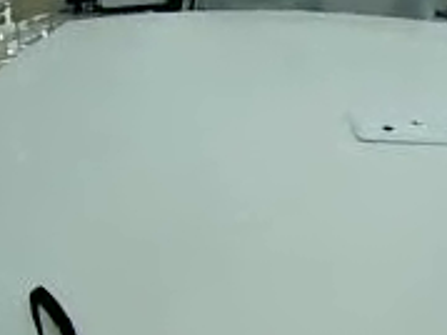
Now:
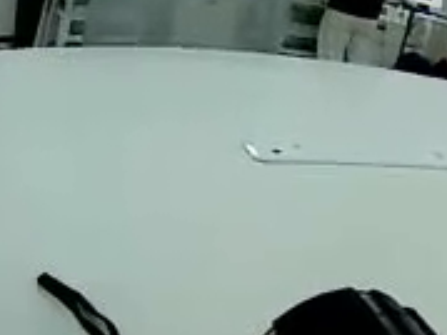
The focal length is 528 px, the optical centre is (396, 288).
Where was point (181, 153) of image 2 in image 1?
[269, 131]
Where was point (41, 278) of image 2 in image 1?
[36, 293]
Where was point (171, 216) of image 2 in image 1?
[227, 213]
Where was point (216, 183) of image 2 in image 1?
[299, 170]
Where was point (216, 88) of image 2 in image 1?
[337, 56]
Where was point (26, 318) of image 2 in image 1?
out of view
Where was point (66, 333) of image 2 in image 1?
out of view
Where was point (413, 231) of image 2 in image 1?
out of view
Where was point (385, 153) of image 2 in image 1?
out of view
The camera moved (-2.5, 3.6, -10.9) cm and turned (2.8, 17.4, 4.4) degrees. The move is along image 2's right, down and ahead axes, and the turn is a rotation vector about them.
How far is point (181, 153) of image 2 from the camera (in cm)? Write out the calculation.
Match in image 1: (269, 131)
Lens distortion: too large to triangulate
Estimated depth ≈ 49.0 cm
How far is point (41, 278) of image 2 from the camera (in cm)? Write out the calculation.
Match in image 1: (36, 293)
Lens distortion: too large to triangulate
Estimated depth ≈ 27.6 cm
